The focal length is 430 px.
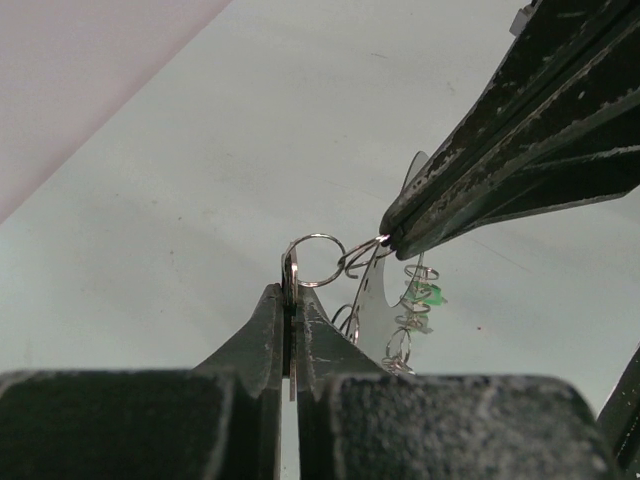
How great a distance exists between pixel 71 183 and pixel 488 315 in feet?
1.856

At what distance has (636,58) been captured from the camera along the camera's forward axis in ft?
0.287

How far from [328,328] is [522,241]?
371 millimetres

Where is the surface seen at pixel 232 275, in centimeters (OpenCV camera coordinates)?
(-9.7, 3.9, 46.8)

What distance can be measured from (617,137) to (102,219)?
1.859ft

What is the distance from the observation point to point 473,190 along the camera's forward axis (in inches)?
4.24

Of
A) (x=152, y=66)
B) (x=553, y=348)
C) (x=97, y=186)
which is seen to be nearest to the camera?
(x=553, y=348)

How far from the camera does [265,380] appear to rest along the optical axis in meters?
0.071

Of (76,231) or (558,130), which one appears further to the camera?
(76,231)

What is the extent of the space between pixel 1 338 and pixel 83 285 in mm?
116

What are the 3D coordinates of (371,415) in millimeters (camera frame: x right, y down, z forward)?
(4, 13, 33)

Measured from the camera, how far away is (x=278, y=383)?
0.231 ft

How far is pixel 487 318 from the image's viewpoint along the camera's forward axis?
1.289 feet

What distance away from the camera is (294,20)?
656 millimetres

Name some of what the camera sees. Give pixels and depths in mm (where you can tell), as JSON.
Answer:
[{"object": "keyring", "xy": [343, 262]}, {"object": "green tag", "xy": [423, 293]}, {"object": "silver blade", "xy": [382, 300]}, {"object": "small split ring", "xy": [317, 260]}, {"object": "plain silver key", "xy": [291, 272], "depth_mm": 136}]

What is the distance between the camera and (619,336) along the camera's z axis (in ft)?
1.196

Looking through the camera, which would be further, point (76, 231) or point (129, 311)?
point (76, 231)

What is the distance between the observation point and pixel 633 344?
0.360 meters
